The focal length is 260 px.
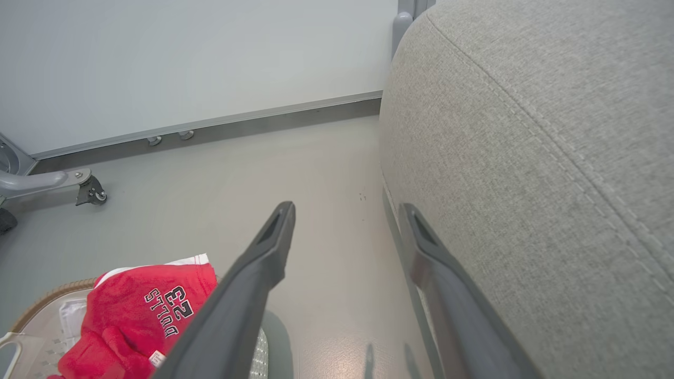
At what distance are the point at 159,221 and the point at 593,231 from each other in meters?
0.65

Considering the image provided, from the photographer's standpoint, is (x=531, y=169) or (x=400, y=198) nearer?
(x=531, y=169)

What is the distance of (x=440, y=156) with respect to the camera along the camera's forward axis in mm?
197

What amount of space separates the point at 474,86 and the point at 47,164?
990mm

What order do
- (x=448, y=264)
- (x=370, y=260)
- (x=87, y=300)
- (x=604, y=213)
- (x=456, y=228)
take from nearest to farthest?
(x=448, y=264) → (x=604, y=213) → (x=456, y=228) → (x=87, y=300) → (x=370, y=260)

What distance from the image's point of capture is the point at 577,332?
10.6 cm

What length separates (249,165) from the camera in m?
0.61

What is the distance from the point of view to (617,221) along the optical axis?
0.10m

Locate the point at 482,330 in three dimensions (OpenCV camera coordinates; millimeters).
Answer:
(34, 33, 59)

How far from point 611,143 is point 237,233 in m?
0.51

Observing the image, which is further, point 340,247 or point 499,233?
point 340,247

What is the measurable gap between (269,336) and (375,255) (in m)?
0.20

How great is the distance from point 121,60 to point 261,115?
0.944 ft

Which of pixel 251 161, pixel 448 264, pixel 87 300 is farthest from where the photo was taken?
pixel 251 161

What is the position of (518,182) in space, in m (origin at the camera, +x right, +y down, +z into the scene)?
(0.099, -0.003, 0.139)

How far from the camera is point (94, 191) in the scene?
1.845 ft

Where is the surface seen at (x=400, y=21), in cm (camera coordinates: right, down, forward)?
(12.3, -32.4, 49.5)

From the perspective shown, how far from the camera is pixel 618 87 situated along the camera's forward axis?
12.4cm

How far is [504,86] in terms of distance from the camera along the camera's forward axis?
0.16 m

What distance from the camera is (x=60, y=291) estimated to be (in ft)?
0.97

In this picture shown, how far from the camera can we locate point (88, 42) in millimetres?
456

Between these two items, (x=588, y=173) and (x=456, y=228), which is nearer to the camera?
(x=588, y=173)

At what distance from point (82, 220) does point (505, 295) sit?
2.606 ft
